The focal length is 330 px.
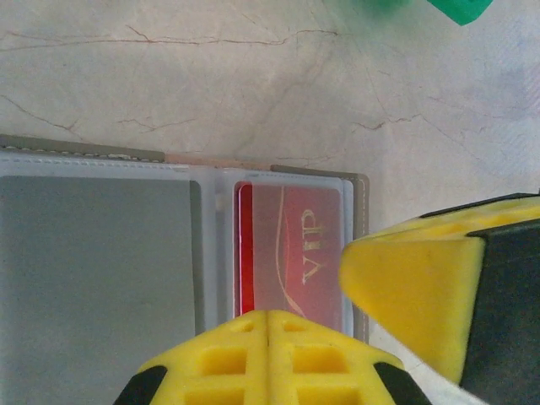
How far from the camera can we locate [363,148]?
174 mm

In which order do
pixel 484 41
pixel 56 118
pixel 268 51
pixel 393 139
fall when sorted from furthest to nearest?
pixel 484 41 → pixel 393 139 → pixel 268 51 → pixel 56 118

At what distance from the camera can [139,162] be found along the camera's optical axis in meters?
0.10

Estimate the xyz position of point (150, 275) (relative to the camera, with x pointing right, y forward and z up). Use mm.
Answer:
(-34, 99, -21)

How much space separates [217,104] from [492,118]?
26.4 centimetres

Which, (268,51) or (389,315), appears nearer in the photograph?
(389,315)

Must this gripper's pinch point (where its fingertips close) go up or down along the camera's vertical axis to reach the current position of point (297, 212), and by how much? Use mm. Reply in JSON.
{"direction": "up", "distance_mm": 32}

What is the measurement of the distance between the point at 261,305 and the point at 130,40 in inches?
3.97

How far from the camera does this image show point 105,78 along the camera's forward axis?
0.331 feet

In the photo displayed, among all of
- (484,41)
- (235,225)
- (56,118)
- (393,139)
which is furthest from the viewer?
(484,41)

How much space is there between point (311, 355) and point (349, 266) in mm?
35

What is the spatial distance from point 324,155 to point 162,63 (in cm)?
8.1

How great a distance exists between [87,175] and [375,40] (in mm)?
166

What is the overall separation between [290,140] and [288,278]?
0.193 ft

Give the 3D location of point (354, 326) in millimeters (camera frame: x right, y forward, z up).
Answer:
(44, 161, -60)

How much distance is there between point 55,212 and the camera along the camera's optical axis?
86mm

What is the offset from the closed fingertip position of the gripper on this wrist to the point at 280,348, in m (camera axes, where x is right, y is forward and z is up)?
(0.002, -0.025, 0.005)

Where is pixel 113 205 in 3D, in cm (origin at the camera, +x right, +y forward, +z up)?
(-4.3, 9.4, -0.1)

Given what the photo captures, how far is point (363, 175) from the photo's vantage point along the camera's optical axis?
0.17 meters

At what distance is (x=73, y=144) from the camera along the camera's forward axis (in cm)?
9.5

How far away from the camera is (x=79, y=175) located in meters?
0.09

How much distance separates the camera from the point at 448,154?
230 millimetres

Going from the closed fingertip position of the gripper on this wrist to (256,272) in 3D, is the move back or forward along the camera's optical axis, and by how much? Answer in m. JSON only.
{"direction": "forward", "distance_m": 0.028}

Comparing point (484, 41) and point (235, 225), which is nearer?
point (235, 225)

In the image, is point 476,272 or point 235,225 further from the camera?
point 235,225

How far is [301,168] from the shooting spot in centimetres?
14.8

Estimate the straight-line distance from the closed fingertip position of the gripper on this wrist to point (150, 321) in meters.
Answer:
0.04
